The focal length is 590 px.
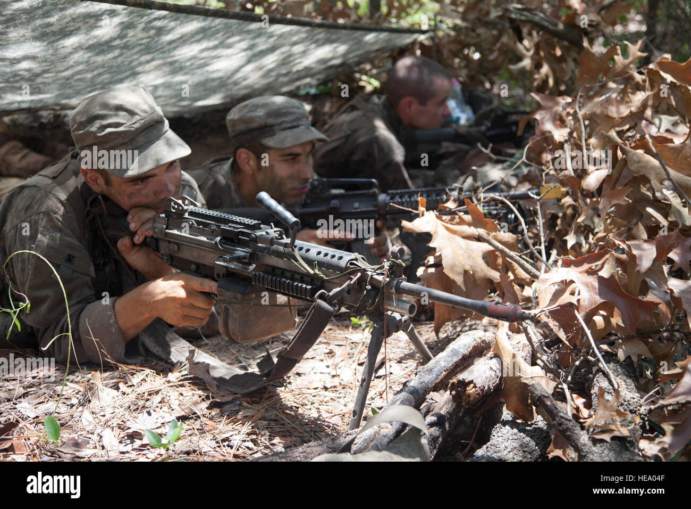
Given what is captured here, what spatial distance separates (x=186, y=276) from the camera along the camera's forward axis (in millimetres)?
3111

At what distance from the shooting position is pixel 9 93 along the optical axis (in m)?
4.11

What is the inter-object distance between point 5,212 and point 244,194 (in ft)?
5.82

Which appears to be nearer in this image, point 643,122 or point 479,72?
point 643,122

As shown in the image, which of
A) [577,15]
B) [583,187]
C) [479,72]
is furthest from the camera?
[479,72]

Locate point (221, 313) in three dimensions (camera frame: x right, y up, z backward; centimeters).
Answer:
(-64, -30, -304)

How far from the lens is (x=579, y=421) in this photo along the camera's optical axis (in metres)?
2.27

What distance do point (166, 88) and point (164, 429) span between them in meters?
3.21

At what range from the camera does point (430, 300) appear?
2270 millimetres

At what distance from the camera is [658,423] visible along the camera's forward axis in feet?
6.87

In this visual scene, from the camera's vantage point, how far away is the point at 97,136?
3188mm

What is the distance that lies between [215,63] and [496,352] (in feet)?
12.3

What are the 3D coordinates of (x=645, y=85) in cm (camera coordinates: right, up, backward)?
(193, 108, -378)

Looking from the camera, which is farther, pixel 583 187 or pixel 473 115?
pixel 473 115

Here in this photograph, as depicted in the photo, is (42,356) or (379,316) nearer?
(379,316)

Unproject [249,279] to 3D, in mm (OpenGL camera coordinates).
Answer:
(-476, -125, -2896)

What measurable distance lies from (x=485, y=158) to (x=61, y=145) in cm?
430

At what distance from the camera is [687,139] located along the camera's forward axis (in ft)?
10.2

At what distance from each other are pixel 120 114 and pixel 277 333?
148cm

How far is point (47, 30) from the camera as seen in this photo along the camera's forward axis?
3465 mm

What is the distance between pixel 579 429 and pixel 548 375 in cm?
51

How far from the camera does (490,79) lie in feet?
25.3

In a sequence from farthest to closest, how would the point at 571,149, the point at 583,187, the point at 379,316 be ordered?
1. the point at 571,149
2. the point at 583,187
3. the point at 379,316
